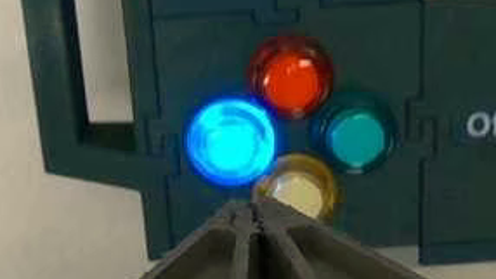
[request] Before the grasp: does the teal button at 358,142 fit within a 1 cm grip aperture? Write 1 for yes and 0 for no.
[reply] 0
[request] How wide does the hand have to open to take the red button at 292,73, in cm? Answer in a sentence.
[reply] The red button at 292,73 is roughly 3.1 cm across.
